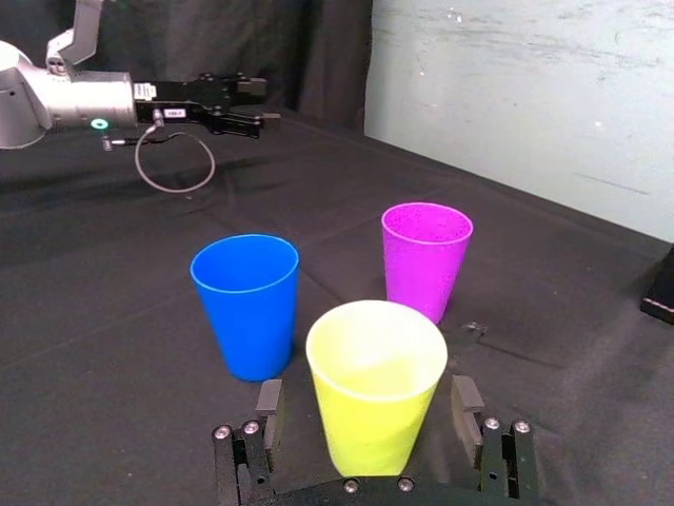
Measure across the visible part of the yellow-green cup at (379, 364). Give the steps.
True span ≈ 8.9 cm
Endpoints: (364, 300), (403, 467)
Apparent span = √((403 − 364)² + (467 − 300)²) = 171 px
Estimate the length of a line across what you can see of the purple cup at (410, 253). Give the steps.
True span ≈ 5.5 cm
Endpoints: (383, 244), (459, 270)
Apparent span = √((459 − 383)² + (270 − 244)²) = 80 px
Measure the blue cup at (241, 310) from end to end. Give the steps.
True span ≈ 9.3 cm
Endpoints: (236, 376), (247, 236)
Apparent span = √((247 − 236)² + (376 − 236)²) = 140 px
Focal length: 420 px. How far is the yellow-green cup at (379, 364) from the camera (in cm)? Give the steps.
Distance from the camera = focal length × true span ÷ apparent span = 420 × 8.9 ÷ 171 = 21.9 cm
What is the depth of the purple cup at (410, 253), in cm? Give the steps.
Distance from the camera = focal length × true span ÷ apparent span = 420 × 5.5 ÷ 80 = 28.9 cm
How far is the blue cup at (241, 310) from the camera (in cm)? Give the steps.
Distance from the camera = focal length × true span ÷ apparent span = 420 × 9.3 ÷ 140 = 27.9 cm
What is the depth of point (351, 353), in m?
0.220
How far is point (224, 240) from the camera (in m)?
0.269
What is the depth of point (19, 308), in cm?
33.5
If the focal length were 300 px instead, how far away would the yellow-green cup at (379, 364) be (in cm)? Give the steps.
Distance from the camera = focal length × true span ÷ apparent span = 300 × 8.9 ÷ 171 = 15.6 cm
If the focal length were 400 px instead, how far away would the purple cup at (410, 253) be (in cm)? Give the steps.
Distance from the camera = focal length × true span ÷ apparent span = 400 × 5.5 ÷ 80 = 27.5 cm
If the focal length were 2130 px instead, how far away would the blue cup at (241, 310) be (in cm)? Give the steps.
Distance from the camera = focal length × true span ÷ apparent span = 2130 × 9.3 ÷ 140 = 141.5 cm
